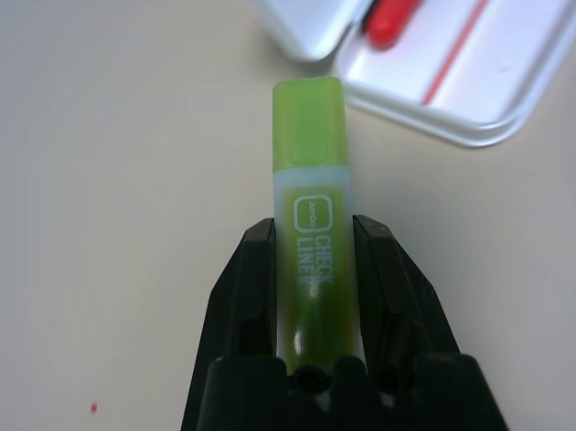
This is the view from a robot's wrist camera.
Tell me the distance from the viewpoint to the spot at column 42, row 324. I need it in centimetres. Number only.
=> 23.9
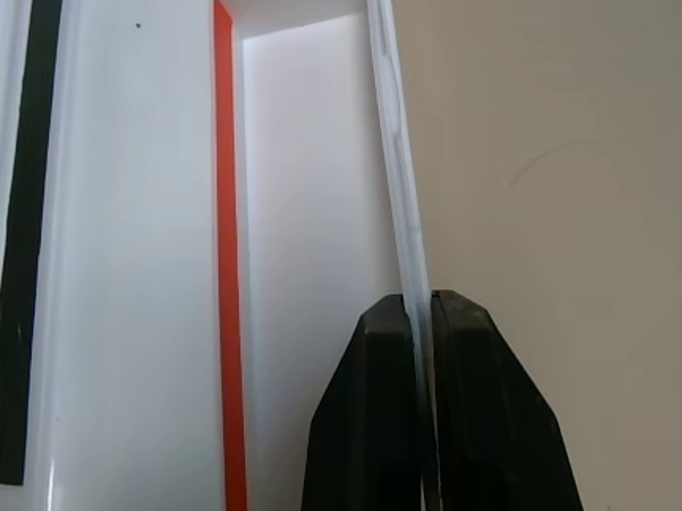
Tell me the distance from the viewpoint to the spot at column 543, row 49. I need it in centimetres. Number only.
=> 16.0
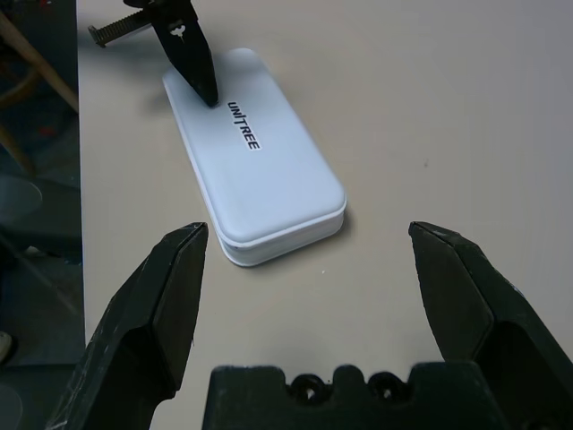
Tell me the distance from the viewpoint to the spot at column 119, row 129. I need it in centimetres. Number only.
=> 31.2
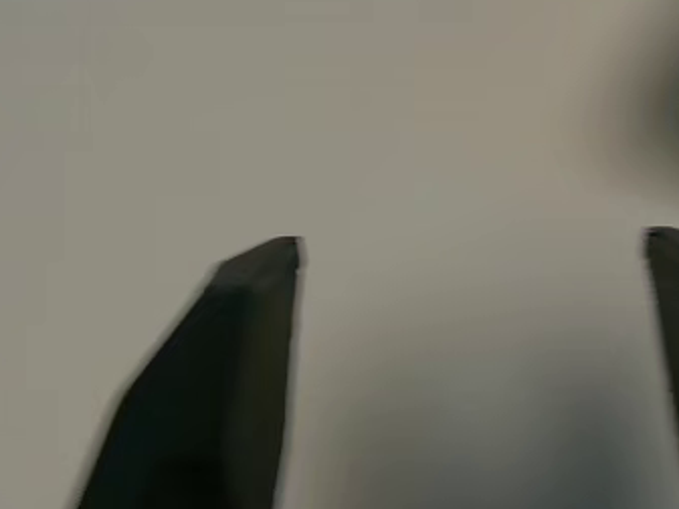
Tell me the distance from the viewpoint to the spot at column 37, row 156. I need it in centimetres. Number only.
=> 31.3
